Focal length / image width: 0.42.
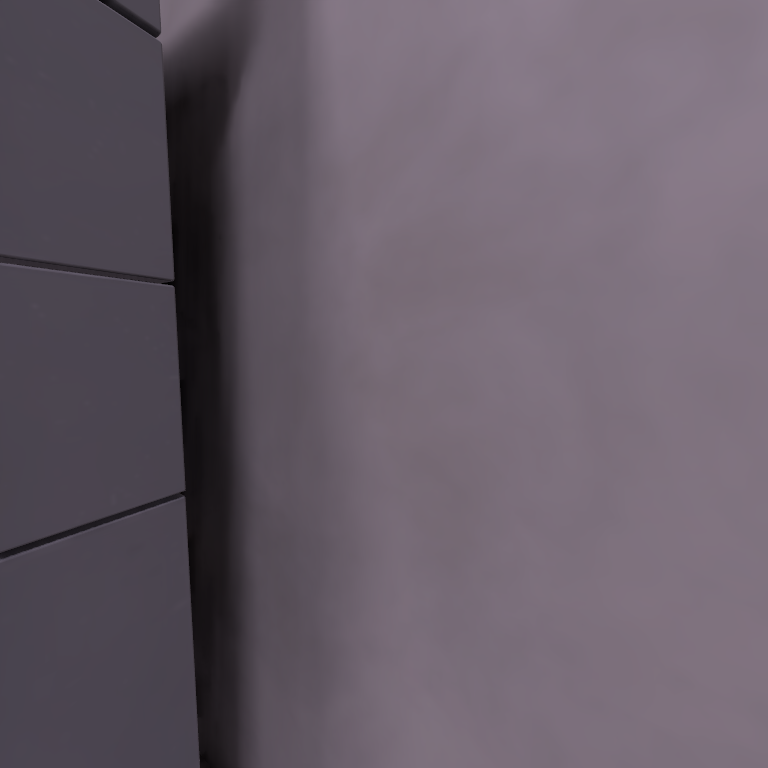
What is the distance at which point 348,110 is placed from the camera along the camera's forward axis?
0.755ft

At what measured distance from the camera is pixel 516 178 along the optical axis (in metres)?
0.178

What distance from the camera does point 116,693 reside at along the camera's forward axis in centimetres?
20.7

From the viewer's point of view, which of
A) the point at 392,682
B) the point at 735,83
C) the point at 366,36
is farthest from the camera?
the point at 392,682

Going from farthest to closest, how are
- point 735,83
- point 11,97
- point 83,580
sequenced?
point 83,580, point 11,97, point 735,83

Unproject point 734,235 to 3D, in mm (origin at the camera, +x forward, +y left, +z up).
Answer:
(136, -136, 58)

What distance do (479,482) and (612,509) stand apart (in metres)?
0.065

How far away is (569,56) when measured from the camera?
161 millimetres

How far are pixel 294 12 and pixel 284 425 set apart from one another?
30.2 centimetres

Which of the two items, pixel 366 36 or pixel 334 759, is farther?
pixel 334 759

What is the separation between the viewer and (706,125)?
13.8 centimetres

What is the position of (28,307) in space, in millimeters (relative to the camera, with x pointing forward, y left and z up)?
(163, 166, 36)

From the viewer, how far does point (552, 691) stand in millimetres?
191

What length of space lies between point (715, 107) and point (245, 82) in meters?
0.313

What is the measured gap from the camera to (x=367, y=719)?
27.2cm

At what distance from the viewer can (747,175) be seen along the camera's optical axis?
133 mm

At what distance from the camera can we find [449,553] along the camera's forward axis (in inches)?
8.61

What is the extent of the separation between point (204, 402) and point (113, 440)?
0.170 m

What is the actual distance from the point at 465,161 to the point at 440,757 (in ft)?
1.237

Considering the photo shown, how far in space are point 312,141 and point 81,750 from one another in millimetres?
399

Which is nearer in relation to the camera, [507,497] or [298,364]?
[507,497]

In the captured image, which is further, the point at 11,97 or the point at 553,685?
the point at 553,685

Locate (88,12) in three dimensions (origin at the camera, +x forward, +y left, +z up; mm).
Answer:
(172, 145, 182)
